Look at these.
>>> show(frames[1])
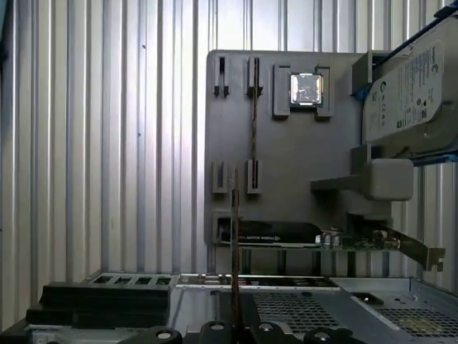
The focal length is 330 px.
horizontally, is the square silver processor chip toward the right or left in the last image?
right
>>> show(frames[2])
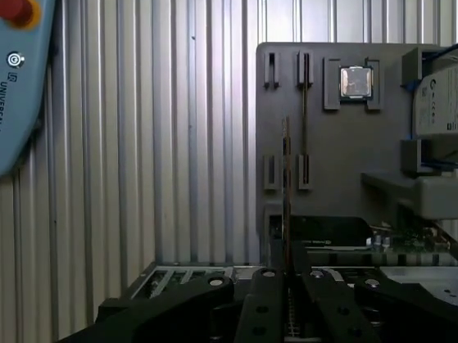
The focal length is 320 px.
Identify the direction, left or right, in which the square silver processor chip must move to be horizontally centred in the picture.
left
